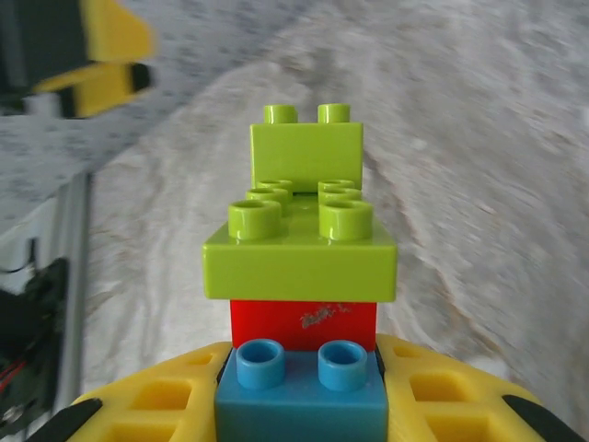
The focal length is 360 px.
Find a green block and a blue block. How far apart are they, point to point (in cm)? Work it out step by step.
Green block: pixel (297, 264), depth ~ 6.4 cm
Blue block: pixel (297, 410), depth ~ 6.4 cm
Gap across the image ~ 2.6 cm
Depth gap = 6.4 - 6.4 = 0.0 cm
Distance = sqrt(gap across the image**2 + depth gap**2) = sqrt(2.6**2 + 0.0**2) = 2.6 cm
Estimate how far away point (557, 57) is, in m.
0.28
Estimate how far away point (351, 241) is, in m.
0.07
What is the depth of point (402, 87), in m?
0.34
